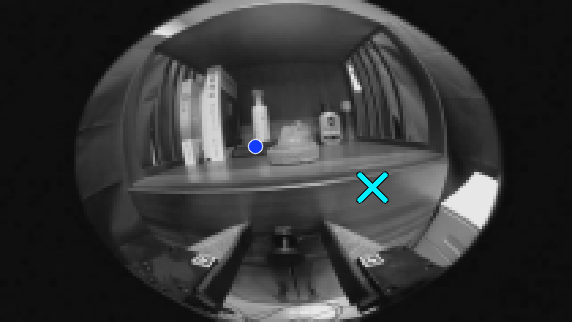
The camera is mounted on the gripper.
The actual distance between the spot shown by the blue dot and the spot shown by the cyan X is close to 256 mm.
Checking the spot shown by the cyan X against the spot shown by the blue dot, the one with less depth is the spot shown by the cyan X.
